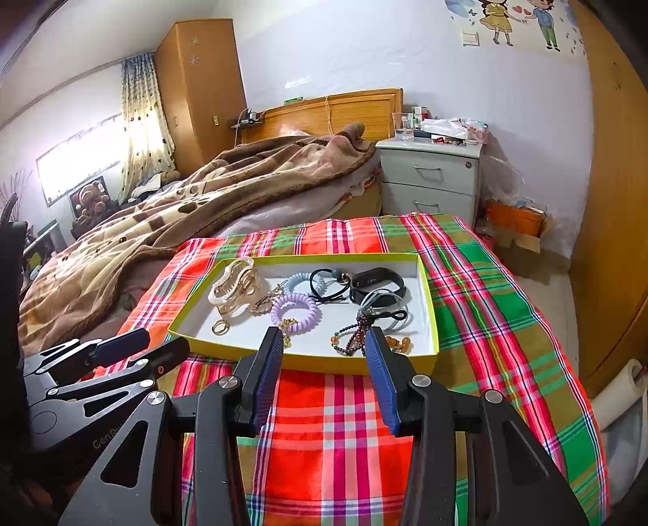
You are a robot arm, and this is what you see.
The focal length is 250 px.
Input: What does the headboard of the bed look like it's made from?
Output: It looks like it's made of wood.
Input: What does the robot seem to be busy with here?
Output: It seems to be getting ready to pick up or sort small accessories such as bracelets and hair ties.
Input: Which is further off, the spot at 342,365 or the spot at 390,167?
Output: spot at 390,167
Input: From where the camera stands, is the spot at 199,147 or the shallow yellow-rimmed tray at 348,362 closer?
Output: shallow yellow-rimmed tray at 348,362
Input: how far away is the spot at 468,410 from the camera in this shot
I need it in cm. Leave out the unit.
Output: 6.3
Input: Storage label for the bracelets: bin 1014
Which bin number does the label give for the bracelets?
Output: The label says the bracelets go in bin 1014.
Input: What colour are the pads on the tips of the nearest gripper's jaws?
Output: Blue
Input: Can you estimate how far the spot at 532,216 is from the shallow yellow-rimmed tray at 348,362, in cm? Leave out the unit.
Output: 112.6
